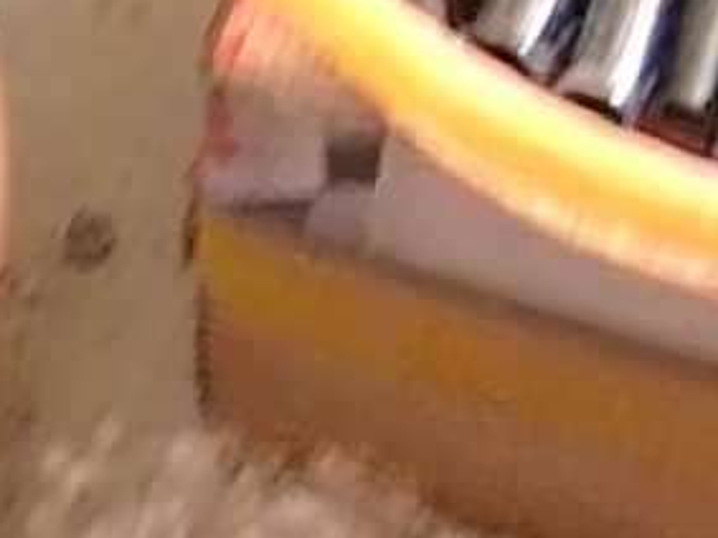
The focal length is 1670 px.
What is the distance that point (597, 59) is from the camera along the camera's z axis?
1.527ft

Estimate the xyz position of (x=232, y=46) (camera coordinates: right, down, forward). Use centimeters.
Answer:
(-4.0, -7.0, 52.2)

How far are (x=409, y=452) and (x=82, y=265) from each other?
0.596 ft

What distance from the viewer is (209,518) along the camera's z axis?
0.702 metres

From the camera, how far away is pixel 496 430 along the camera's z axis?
0.789 metres

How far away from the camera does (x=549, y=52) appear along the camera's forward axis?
47.1cm

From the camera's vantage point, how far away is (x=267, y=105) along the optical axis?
20.71 inches

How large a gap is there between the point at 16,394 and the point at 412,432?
0.185 m

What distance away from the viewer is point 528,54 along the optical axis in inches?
18.46

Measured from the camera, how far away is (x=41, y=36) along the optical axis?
2.860 feet

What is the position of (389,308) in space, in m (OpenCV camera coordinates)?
(0.014, 0.018, 0.783)

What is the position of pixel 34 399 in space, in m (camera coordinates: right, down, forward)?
(-0.151, 0.060, 0.779)

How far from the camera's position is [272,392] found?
79.5 cm

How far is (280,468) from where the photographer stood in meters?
0.738
